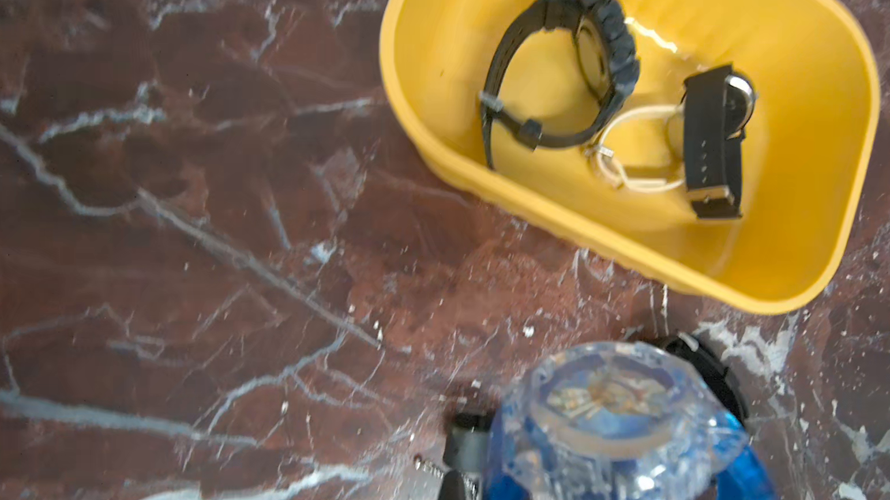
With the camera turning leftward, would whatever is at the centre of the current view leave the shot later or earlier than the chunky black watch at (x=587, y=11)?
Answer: Later.
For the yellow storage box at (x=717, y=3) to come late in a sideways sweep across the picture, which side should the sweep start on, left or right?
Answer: Left.
